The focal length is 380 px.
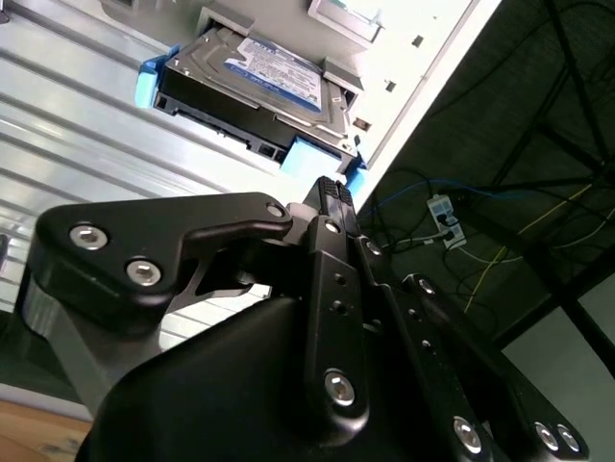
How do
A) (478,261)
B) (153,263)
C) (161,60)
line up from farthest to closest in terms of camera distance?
(478,261) > (161,60) > (153,263)

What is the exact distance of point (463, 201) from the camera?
51.56 inches

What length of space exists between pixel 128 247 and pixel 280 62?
8.56 inches

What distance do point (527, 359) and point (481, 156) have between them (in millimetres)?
978

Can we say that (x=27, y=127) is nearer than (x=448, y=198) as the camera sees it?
Yes

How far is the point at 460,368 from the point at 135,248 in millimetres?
87

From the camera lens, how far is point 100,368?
0.064 metres

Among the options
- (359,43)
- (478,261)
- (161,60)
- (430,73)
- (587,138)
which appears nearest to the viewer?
(161,60)

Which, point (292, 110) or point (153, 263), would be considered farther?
point (292, 110)

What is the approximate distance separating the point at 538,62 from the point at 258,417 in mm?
1310

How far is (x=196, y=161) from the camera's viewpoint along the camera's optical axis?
1.199 feet

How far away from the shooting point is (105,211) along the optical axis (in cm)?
7.9

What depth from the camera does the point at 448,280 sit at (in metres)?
1.533

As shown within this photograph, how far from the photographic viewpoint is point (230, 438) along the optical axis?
56mm

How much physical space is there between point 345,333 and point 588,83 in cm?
138.3

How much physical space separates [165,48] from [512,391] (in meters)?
0.332

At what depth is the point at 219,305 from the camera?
1.559ft

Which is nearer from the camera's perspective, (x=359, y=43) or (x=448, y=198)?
(x=359, y=43)

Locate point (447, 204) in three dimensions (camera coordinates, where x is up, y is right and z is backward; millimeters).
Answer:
(86, 489, -1316)

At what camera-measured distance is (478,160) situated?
1.237 m

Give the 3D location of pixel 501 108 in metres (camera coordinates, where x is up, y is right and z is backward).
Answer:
(0.366, 0.590, -1.143)

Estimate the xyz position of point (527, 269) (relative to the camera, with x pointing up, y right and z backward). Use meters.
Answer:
(-0.160, 0.870, -1.486)

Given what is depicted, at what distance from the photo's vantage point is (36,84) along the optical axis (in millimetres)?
326
